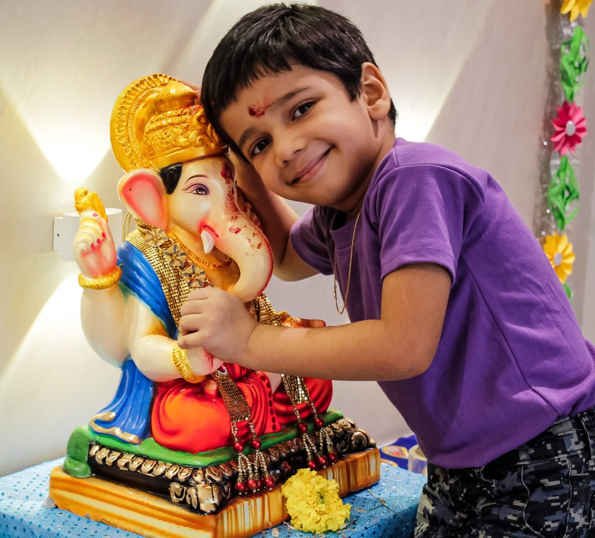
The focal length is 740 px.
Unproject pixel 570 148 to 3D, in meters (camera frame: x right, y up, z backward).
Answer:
(0.86, 0.38, -2.34)

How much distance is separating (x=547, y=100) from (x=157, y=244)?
67.8 inches

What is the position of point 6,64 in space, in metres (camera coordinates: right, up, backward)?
(-0.42, 0.29, -1.07)

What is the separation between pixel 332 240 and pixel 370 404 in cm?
81

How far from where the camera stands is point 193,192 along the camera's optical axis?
0.96m

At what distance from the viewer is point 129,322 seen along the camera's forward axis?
963 mm

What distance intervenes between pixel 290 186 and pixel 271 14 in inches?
8.3

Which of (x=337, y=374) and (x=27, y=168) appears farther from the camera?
(x=27, y=168)

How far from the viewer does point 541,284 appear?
0.93m

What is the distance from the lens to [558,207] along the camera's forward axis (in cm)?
233

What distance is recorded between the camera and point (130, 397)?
97 cm

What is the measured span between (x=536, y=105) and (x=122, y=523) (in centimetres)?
184

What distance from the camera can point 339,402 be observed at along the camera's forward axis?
1.67 meters

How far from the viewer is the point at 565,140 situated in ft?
7.64

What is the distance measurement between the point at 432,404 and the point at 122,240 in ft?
1.77

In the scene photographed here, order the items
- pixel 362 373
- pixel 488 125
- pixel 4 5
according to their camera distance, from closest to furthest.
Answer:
pixel 362 373, pixel 4 5, pixel 488 125

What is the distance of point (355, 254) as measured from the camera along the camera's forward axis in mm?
978

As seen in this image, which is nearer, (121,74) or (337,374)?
(337,374)

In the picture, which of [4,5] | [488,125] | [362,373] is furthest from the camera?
[488,125]

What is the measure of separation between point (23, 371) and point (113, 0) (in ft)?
1.97

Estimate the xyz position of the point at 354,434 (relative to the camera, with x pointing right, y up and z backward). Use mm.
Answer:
(83, -244, -1089)

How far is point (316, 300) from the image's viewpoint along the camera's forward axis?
161 cm

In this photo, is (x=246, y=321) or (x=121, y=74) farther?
(x=121, y=74)
